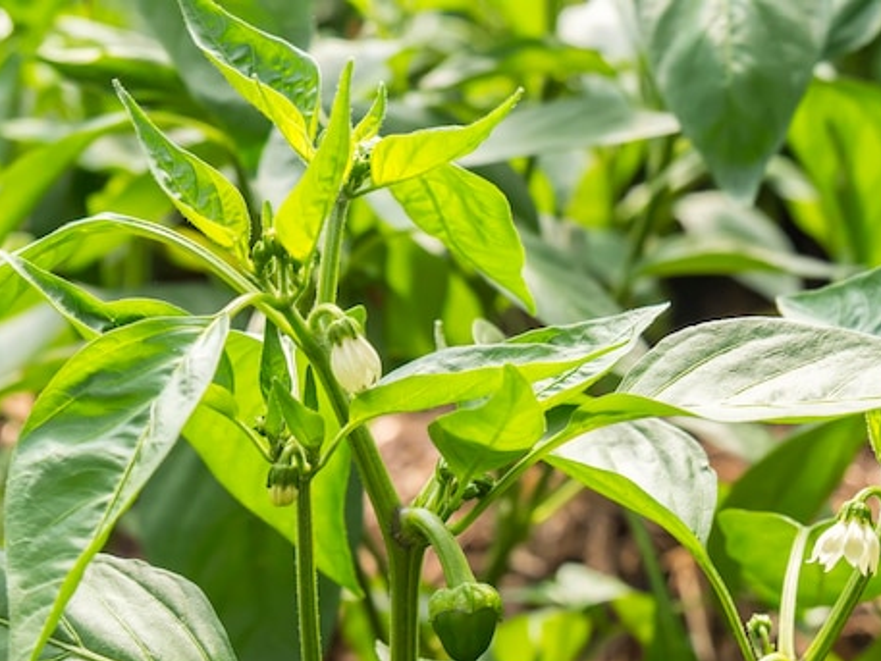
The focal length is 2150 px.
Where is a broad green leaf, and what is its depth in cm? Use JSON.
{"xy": [93, 463], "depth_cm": 39.9}
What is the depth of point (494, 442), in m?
0.44
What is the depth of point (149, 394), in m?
0.41
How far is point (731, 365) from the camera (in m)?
0.46
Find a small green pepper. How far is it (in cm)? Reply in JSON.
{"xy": [465, 619], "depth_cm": 43.3}
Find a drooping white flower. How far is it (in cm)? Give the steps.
Position in the image: (353, 357)
Edge pixels: (340, 322), (365, 390)
Apparent span = √((365 − 340)² + (390 − 322)²) = 72 px
True span ≈ 1.5 cm
Distance = focal length × true span ÷ apparent span = 2150 × 1.5 ÷ 72 = 44.8 cm
